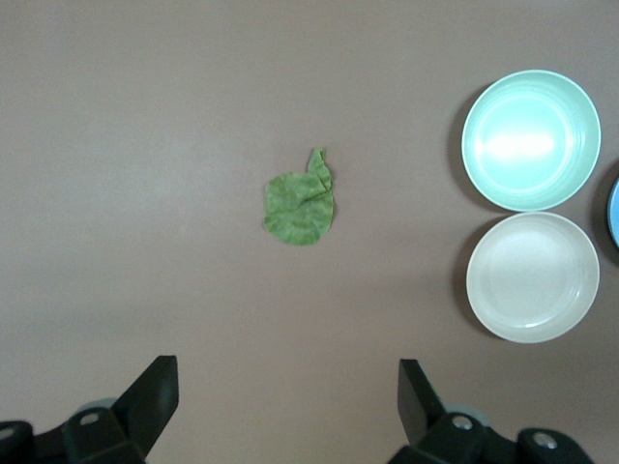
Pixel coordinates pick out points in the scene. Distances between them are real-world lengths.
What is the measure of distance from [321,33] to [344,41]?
3.6 cm

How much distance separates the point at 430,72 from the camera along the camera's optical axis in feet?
1.802

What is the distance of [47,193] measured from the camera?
57.1 centimetres

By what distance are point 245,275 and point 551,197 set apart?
1.557 feet

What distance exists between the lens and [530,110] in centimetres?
54.8

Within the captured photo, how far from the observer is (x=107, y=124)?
56.0 centimetres

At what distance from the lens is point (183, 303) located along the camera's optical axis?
58.7 cm

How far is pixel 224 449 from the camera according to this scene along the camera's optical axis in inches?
24.07

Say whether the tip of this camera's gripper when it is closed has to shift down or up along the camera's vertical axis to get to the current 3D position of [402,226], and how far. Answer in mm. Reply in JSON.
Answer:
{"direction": "up", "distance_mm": 77}

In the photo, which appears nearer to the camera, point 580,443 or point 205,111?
point 205,111

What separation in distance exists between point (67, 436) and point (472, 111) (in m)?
0.575

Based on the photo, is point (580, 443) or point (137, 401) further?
point (580, 443)

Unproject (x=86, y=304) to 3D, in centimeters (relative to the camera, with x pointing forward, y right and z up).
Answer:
(58.8, -35.7, -10.7)

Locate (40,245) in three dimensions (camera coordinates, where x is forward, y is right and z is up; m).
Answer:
(0.579, -0.425, -0.014)

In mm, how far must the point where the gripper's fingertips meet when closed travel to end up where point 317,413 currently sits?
494

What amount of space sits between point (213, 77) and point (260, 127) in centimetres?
10.0

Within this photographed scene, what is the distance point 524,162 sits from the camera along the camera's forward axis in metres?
0.555

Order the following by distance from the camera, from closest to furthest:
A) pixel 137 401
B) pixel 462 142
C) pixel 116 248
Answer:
1. pixel 137 401
2. pixel 462 142
3. pixel 116 248

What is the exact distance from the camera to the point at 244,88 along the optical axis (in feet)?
1.816

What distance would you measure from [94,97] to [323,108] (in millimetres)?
343

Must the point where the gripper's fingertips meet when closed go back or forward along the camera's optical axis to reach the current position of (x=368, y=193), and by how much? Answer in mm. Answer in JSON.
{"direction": "forward", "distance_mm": 404}

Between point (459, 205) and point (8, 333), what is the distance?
0.739 meters

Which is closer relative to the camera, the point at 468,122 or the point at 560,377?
the point at 468,122

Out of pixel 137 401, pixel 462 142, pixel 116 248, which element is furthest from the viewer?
pixel 116 248

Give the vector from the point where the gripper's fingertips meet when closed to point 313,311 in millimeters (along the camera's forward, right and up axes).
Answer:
(423, 12, -56)

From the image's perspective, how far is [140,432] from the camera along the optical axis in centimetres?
11.9

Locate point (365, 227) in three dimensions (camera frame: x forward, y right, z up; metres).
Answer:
(0.573, 0.080, 0.013)
